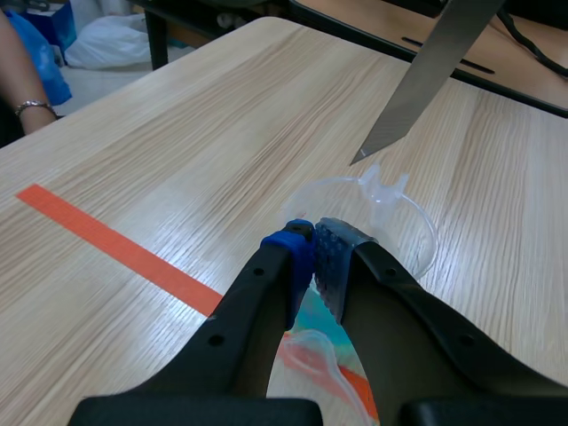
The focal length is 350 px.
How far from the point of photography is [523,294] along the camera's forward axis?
30.5 cm

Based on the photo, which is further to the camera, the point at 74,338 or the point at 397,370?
the point at 74,338

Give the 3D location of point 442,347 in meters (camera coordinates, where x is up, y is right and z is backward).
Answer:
(-0.024, 0.029, -0.064)

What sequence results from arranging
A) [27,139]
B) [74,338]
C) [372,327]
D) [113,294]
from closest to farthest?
1. [372,327]
2. [74,338]
3. [113,294]
4. [27,139]

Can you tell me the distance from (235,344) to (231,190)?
0.933 ft

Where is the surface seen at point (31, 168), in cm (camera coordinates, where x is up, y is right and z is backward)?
(4.9, -24.2, -32.6)

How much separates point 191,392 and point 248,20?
107.0 centimetres

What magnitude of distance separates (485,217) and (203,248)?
28.9 cm

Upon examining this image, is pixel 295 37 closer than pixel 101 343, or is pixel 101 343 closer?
pixel 101 343

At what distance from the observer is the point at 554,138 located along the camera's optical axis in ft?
1.614

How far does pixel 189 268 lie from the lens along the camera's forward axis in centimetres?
27.9

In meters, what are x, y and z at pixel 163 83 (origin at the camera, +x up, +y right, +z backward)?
(0.177, -0.160, -0.450)

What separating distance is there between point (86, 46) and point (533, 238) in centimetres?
223.3

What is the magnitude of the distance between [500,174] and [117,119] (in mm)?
453

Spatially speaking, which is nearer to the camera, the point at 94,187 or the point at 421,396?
the point at 421,396

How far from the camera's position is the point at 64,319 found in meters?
0.240

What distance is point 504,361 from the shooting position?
2.40 inches

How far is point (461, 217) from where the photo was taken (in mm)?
359

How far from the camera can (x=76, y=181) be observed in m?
0.323

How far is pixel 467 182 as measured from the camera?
0.398 metres

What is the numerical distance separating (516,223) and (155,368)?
36.9cm

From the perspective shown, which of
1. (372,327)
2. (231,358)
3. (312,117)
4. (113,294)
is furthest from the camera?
(312,117)

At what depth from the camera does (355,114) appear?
462mm
